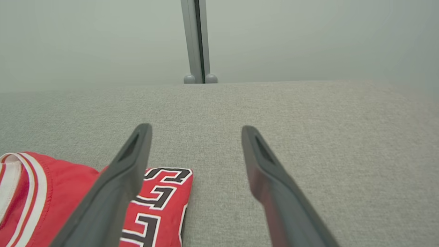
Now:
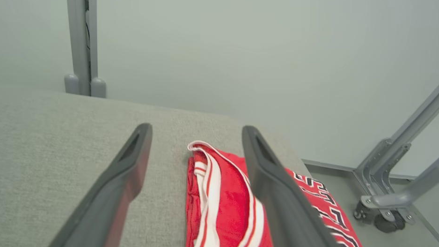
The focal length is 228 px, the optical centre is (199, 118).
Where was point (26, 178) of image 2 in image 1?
[216, 133]
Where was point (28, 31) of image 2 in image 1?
[155, 46]
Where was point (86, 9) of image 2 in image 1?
[197, 16]
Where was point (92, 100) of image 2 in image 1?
[229, 81]
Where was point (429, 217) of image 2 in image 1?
out of view
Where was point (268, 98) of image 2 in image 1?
[386, 60]
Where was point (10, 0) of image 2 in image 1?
[141, 24]
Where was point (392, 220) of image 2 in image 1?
out of view
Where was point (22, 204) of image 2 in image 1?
[222, 148]
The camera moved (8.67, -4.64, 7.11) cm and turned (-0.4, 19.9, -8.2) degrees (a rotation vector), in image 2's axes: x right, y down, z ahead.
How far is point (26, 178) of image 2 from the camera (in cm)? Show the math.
In image 1: (216, 133)
Lens distortion: small
With the camera's turn undone = (216, 133) rotated by (0.4, -19.9, 8.2) degrees = (133, 128)
Shift in x = 133 − 26 = 107 px
Pixels from centre = 133 − 199 = -66 px
Depth = (focal length × move right − pixels from centre × move ahead) / shift = (228 × 8.67 − (-66) × 7.11) / 107 = (1976.76 − (-469.26)) / 107 = 2446.02 / 107 = 22.9 cm
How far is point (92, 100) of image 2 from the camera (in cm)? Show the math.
In image 1: (229, 81)
Lens distortion: small
With the camera's turn undone = (229, 81) rotated by (0.4, -19.9, 8.2) degrees = (154, 78)
Shift in x = 154 − 92 = 62 px
Pixels from centre = 154 − 199 = -45 px
Depth = (focal length × move right − pixels from centre × move ahead) / shift = (228 × 8.67 − (-45) × 7.11) / 62 = (1976.76 − (-319.95)) / 62 = 2296.71 / 62 = 37.0 cm
